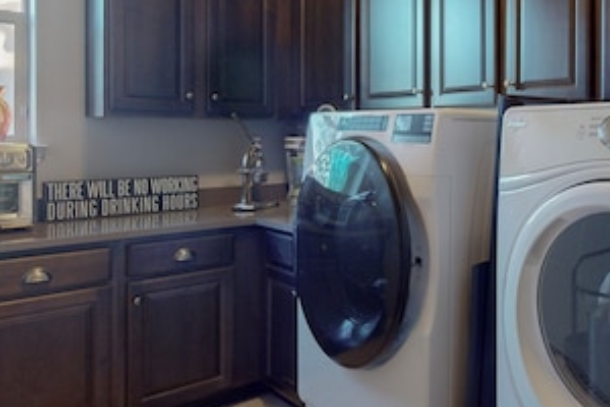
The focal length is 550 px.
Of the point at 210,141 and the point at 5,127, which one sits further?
the point at 210,141

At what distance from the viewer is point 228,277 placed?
2597 mm

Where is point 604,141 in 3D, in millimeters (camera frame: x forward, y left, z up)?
(961, -573, 115)

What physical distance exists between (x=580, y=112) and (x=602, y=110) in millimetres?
49

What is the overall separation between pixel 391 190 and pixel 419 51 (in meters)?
1.03

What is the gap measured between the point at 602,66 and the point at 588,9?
0.19 meters

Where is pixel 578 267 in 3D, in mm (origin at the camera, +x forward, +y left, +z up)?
(1112, -584, -141)

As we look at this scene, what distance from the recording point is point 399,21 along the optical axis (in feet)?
7.53

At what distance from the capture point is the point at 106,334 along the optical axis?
2.39 metres

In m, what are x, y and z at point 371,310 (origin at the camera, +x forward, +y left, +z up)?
(1.50, -0.18, -0.28)

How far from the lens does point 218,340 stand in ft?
8.58

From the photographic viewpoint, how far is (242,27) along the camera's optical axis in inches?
112

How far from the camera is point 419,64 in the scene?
2.21 metres

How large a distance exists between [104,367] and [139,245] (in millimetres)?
459

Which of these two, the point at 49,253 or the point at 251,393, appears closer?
the point at 49,253

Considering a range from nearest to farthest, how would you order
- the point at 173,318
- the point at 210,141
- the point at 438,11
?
the point at 438,11
the point at 173,318
the point at 210,141

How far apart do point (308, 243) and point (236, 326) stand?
104cm

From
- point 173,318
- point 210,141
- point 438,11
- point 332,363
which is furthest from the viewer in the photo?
point 210,141

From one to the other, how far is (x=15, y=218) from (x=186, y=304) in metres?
0.71

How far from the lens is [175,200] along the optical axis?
299cm

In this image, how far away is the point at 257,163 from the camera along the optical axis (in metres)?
2.92

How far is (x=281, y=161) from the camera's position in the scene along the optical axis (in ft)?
11.0

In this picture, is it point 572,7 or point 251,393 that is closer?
point 572,7
